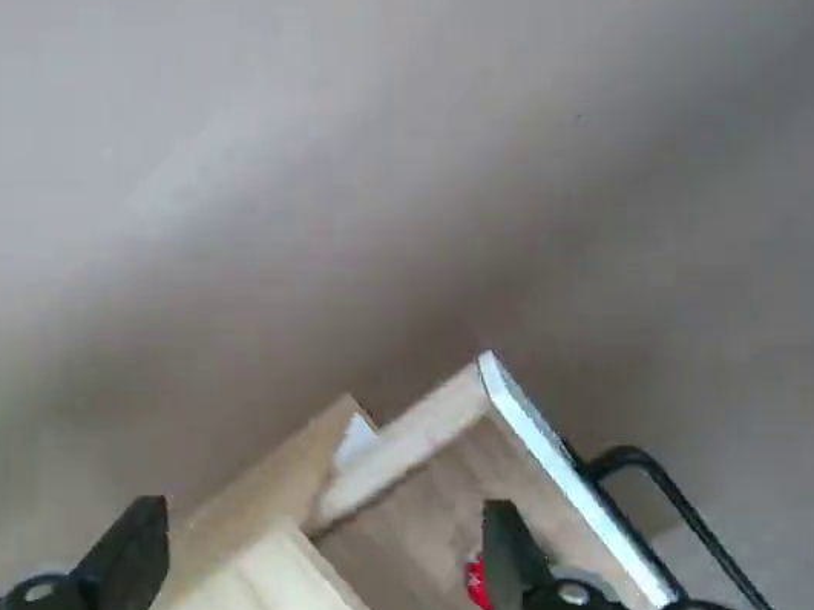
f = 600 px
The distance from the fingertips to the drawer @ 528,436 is 6 inches.
